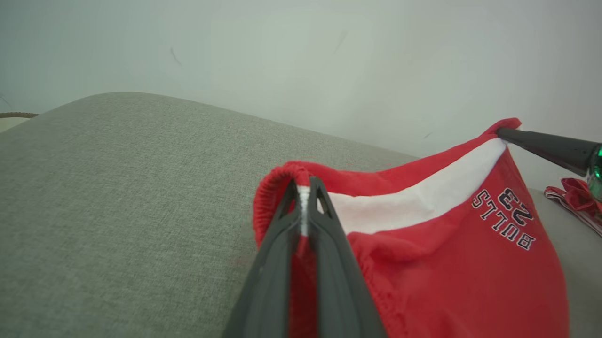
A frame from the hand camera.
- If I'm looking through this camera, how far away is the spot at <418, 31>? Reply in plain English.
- About 15.0in from the camera.
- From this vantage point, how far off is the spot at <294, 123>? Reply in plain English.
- Maybe 18.8in.
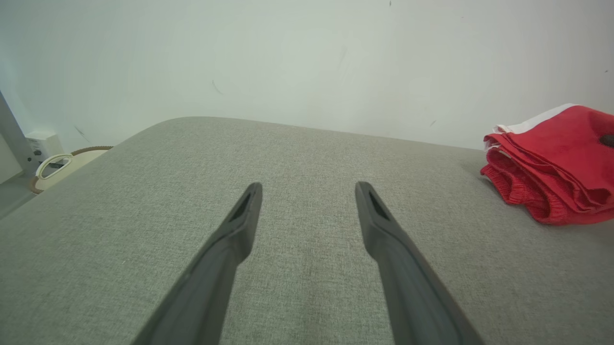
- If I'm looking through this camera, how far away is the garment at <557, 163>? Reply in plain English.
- About 8.7in from the camera.
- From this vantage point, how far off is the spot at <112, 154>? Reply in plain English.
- Maybe 12.2in.
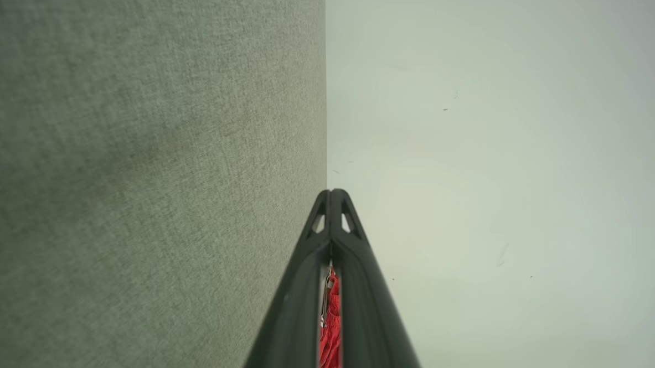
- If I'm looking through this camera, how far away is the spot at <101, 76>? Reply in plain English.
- About 3.3in from the camera.
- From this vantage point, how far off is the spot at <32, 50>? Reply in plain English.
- Maybe 2.5in.
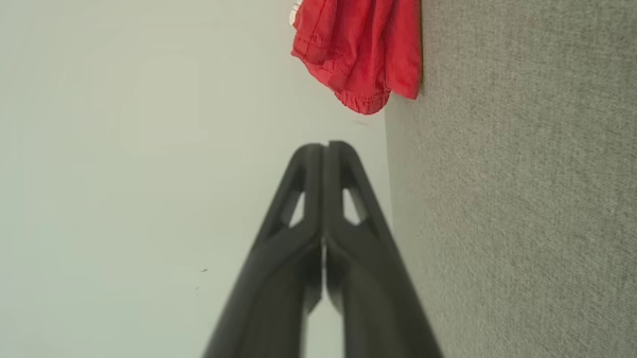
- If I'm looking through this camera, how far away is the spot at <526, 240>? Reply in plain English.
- About 8.1in from the camera.
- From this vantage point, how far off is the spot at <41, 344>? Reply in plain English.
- Maybe 29.3in.
